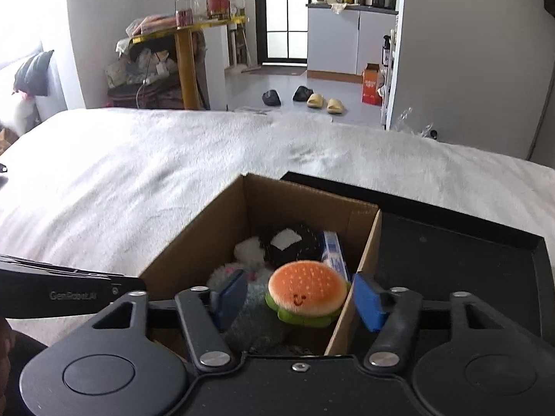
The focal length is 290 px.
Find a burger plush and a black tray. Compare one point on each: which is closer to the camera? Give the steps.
Burger plush: pixel (306, 292), depth ≈ 19.5 cm
Black tray: pixel (434, 251), depth ≈ 33.9 cm
Comparison: 19.5 < 33.9
Answer: burger plush
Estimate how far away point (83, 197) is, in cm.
44.7
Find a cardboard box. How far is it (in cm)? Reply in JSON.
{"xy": [254, 202], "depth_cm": 31.2}
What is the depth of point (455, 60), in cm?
117.0
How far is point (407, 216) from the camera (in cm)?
38.5
